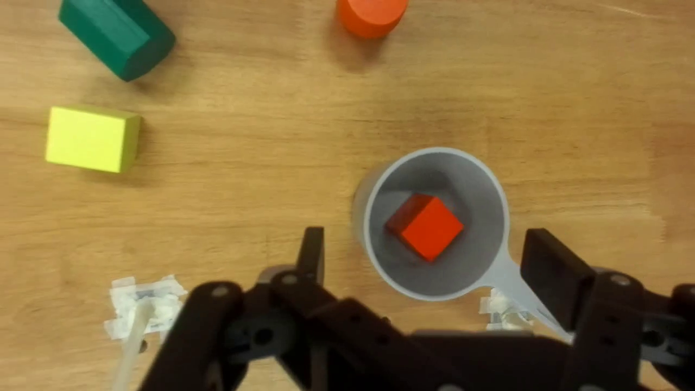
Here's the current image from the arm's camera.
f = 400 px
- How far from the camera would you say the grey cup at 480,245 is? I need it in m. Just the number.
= 0.25
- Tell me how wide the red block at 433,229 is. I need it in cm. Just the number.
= 4
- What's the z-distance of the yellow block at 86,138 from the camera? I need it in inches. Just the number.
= 8
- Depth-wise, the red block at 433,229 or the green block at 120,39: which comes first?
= green block
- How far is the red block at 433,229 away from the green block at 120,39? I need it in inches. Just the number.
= 8
